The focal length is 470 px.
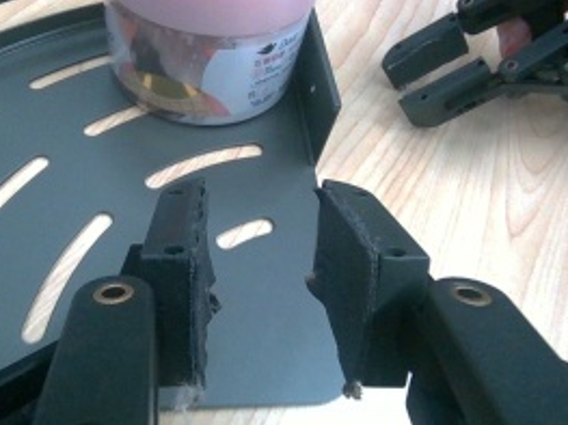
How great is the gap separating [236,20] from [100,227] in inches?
3.72

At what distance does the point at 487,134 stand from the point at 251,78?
135 mm

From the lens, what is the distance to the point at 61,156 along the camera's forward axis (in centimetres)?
19.1

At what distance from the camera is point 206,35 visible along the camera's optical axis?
0.17 m

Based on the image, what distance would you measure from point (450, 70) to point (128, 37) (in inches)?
7.39

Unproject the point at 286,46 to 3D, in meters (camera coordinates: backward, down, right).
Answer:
(-0.198, -0.070, 0.000)

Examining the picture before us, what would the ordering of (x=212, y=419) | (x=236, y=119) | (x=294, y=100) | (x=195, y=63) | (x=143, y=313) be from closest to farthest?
(x=143, y=313) < (x=212, y=419) < (x=195, y=63) < (x=236, y=119) < (x=294, y=100)

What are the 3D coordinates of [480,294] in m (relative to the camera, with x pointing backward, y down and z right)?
(-0.078, 0.013, 0.030)

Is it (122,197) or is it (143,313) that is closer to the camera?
(143,313)

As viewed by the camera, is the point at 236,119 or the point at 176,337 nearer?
the point at 176,337

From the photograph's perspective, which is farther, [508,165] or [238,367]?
[508,165]

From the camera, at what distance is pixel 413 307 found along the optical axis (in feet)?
0.27

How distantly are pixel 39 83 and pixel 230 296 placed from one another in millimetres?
140

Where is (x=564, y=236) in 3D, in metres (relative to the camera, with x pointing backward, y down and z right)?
(-0.232, 0.011, 0.126)

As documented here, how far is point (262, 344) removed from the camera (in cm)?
16.7

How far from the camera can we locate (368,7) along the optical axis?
308 millimetres

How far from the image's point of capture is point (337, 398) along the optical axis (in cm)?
16.3

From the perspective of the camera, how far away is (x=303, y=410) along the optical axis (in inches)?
6.26

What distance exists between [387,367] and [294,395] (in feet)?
0.27

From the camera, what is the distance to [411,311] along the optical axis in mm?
82

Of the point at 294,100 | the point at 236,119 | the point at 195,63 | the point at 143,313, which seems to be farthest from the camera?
the point at 294,100

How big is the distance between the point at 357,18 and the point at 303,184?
144 millimetres

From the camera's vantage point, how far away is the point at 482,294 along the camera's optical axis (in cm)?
7.7
